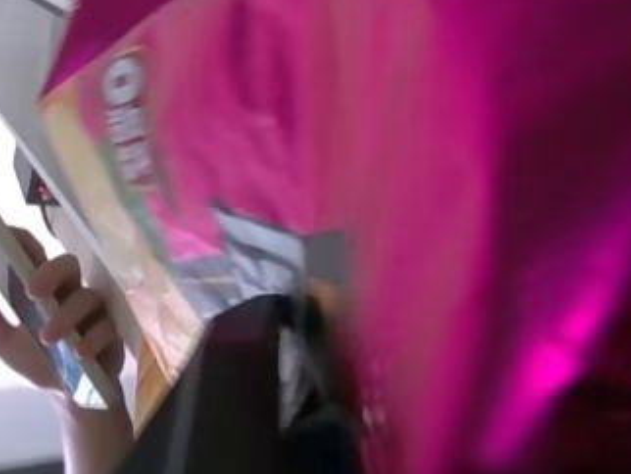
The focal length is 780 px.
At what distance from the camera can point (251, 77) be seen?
3.87 inches

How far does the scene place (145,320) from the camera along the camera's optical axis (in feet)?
0.504

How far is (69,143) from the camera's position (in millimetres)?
155

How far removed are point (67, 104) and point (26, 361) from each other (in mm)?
406

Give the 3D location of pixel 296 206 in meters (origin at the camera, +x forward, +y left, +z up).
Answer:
(0.094, 0.002, 0.004)

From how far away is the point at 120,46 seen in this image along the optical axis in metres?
0.132

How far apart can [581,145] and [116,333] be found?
17.67 inches

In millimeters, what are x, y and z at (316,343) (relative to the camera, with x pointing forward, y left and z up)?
(86, 0, -12)

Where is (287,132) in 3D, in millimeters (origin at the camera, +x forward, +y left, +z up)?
(96, 4, 13)

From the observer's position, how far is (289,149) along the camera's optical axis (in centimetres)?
9.5

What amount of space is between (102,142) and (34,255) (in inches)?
15.47

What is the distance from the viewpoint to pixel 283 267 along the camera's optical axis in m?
0.097

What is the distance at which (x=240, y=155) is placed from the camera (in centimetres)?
10.3

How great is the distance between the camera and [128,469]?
67 millimetres

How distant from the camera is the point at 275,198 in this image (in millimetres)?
98
